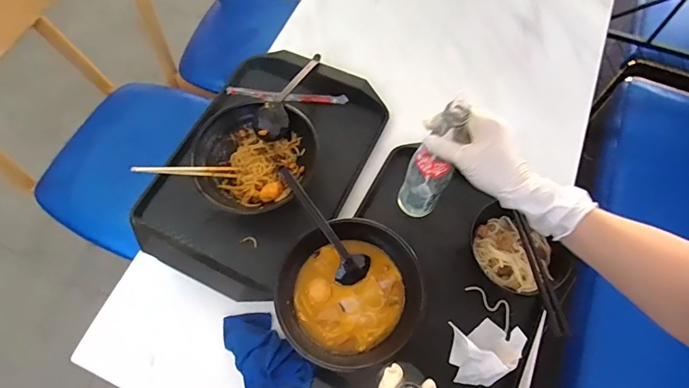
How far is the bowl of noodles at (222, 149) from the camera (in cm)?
64.3
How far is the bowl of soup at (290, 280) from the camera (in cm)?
55.9
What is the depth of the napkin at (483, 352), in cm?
54.2
